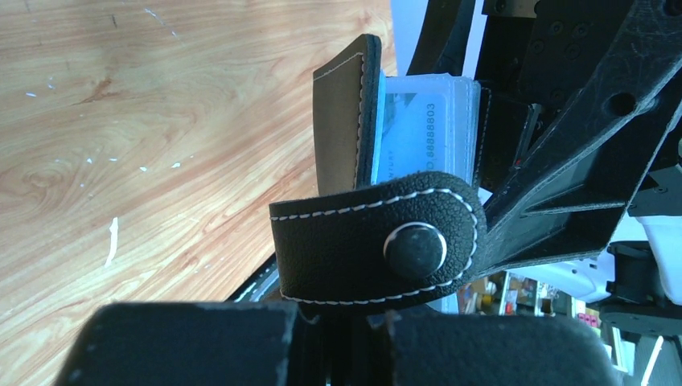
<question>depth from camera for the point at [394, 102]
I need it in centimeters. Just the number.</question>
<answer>10.5</answer>
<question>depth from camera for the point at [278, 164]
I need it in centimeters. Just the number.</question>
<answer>37.9</answer>
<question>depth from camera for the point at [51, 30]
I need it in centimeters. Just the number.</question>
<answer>19.6</answer>
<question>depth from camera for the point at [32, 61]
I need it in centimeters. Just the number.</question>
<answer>19.0</answer>
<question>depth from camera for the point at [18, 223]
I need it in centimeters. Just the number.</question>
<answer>19.1</answer>
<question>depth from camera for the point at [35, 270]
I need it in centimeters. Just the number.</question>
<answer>20.0</answer>
